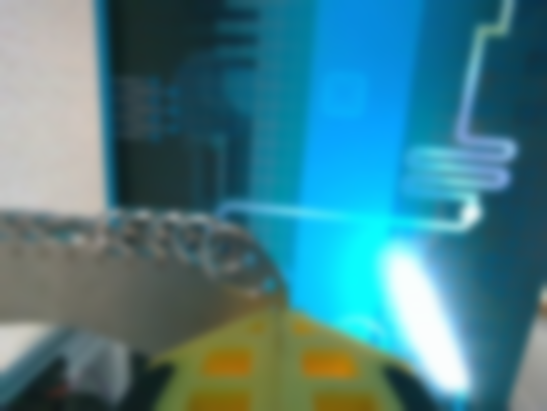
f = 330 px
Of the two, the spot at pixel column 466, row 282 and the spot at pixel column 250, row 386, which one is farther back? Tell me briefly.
It would be the spot at pixel column 466, row 282.
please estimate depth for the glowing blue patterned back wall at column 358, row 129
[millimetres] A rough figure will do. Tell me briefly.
It's roughly 655 mm from the lens.
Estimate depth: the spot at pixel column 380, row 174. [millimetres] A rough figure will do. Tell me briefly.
It's roughly 671 mm from the lens.
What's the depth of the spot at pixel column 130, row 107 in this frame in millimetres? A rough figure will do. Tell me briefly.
Approximately 696 mm.
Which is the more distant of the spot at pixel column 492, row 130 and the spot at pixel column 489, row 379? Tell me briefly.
The spot at pixel column 489, row 379, by depth.
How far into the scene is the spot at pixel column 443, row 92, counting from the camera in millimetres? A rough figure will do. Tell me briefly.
It's 620 mm away.
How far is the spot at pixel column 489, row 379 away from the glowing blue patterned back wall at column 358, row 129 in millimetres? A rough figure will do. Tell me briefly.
About 646 mm, straight-line.
